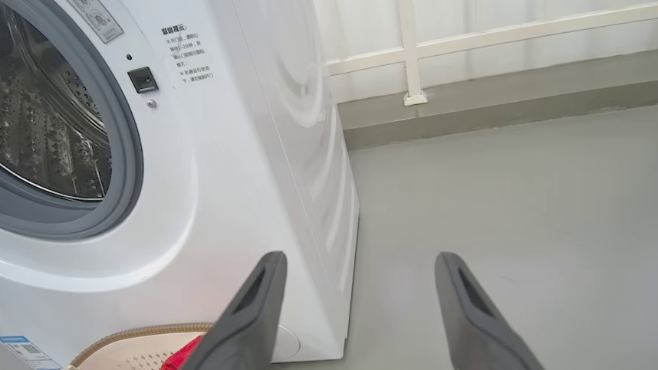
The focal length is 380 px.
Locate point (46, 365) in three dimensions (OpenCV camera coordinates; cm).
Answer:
(-52.3, 33.1, 67.4)

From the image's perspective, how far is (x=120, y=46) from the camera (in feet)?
1.21

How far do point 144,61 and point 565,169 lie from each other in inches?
36.19

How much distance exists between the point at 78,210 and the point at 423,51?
1.03 m

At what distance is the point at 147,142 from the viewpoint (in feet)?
1.38

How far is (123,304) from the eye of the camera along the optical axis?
21.43 inches

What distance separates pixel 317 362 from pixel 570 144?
878mm

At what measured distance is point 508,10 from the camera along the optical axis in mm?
1170

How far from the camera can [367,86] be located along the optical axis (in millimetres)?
1333

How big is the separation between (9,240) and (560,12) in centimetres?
143.0

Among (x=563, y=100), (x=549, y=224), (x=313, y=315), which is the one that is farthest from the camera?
(x=563, y=100)

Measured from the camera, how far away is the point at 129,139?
0.42m

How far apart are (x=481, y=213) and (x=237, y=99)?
0.66m

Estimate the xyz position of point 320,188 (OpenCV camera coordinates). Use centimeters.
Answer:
(-1.3, 0.7, 57.3)

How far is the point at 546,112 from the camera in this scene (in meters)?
1.10

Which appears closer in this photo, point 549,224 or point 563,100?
point 549,224

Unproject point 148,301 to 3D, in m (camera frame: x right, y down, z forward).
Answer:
(-0.258, 0.167, 0.535)

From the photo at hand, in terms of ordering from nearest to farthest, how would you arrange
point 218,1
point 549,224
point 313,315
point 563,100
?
1. point 218,1
2. point 313,315
3. point 549,224
4. point 563,100

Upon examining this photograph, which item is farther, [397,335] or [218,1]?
[397,335]

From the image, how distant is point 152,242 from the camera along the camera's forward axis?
494 millimetres

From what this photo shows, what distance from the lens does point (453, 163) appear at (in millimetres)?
1062

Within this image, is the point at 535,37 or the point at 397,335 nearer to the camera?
the point at 397,335

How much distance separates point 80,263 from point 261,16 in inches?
16.20
